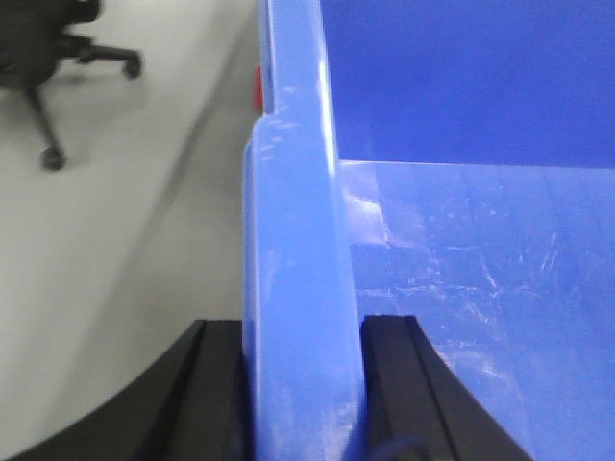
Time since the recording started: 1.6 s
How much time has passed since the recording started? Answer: 1.6 s have passed since the recording started.
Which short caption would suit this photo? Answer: A blue plastic container fills much of a gripper camera's view above a pale floor.
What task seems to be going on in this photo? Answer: Gripping an object's edge
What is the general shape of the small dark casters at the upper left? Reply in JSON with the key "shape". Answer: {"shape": "round"}
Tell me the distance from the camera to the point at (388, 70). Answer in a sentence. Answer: From the viewpoint of this photo, the point at (388, 70) is 25.7 cm away.
